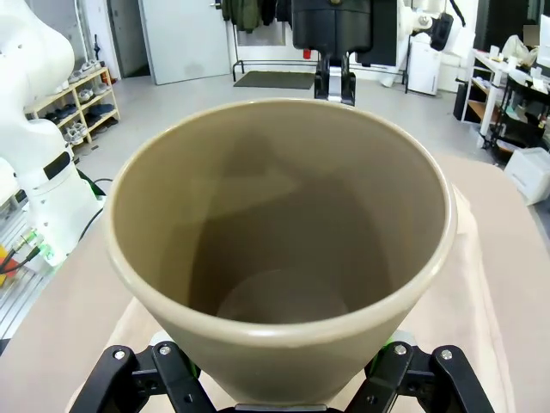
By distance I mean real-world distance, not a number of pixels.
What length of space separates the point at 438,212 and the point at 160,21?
4.178 meters

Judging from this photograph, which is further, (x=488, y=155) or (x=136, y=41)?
(x=136, y=41)

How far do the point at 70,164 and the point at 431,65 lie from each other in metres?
3.587

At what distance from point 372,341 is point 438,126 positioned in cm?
295.2

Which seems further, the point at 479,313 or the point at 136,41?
the point at 136,41

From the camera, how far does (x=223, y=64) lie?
3.609 m

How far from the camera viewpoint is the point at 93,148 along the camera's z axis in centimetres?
247.0

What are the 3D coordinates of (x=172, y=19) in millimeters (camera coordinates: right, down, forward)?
(-1303, -2385, 3153)

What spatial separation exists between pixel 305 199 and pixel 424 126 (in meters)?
2.793

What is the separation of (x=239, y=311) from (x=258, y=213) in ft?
0.161

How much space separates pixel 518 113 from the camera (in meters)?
1.790

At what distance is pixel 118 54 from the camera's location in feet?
13.129

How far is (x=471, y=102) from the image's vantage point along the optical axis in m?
2.381

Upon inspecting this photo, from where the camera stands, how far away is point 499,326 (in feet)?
0.735

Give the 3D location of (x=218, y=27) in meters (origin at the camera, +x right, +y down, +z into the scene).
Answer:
(-0.725, -2.251, 3.270)

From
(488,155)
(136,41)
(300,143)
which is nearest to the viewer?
(300,143)

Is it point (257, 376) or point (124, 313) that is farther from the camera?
point (124, 313)

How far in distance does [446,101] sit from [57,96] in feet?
12.799

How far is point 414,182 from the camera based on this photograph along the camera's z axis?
0.091 m

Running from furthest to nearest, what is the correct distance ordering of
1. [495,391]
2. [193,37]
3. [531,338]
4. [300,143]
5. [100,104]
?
1. [193,37]
2. [100,104]
3. [531,338]
4. [495,391]
5. [300,143]

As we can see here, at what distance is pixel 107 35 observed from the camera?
368.2 centimetres

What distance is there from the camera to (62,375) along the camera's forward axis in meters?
0.208

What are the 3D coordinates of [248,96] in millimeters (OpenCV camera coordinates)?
(-307, -1207, 3054)
